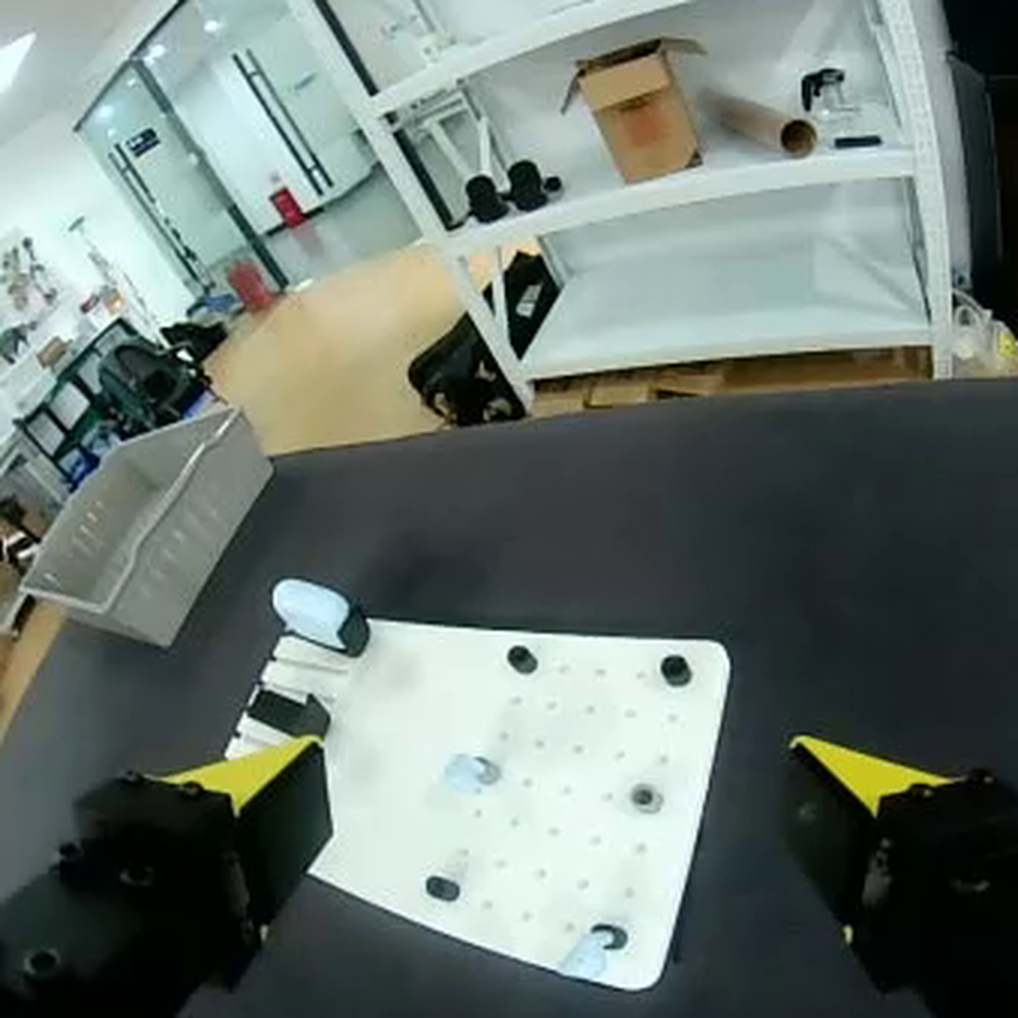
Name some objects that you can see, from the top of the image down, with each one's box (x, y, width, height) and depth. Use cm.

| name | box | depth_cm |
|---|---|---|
| cardboard box | [562, 39, 141, 144] | 102.0 |
| cardboard tube | [706, 93, 111, 66] | 106.0 |
| white metal shelf | [444, 144, 472, 111] | 109.8 |
| white metal shelf | [526, 246, 405, 135] | 144.6 |
| gray plastic crate | [24, 408, 246, 238] | 43.7 |
| light blue plastic part | [273, 580, 78, 69] | 33.9 |
| white pegboard | [261, 622, 469, 369] | 26.8 |
| light blue plastic part | [441, 754, 60, 39] | 28.7 |
| light blue plastic part | [559, 928, 57, 54] | 21.3 |

